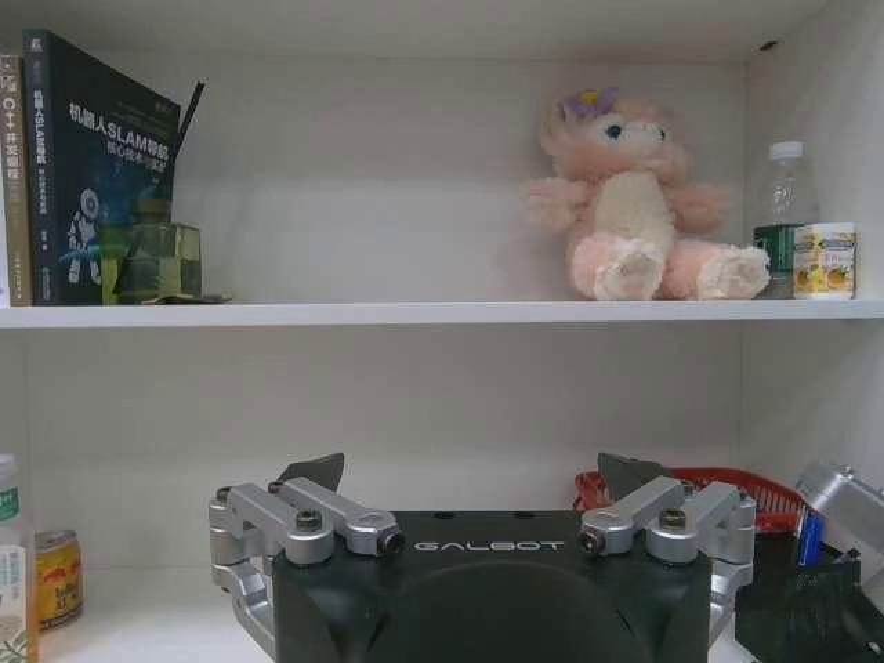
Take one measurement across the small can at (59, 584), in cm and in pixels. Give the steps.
Real span ≈ 9.6 cm
Opposite edges: (58, 532), (60, 625)
Span in pixels = √((60 − 58)² + (625 − 532)²) = 93 px
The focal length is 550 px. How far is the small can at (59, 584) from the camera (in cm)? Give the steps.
Distance = focal length × real span / span in pixels = 550 × 9.6 / 93 = 56.8 cm
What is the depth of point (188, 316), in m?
0.472
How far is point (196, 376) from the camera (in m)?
0.710
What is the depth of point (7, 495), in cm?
50.7
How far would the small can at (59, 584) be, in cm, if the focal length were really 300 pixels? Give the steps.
Distance = focal length × real span / span in pixels = 300 × 9.6 / 93 = 31.0 cm
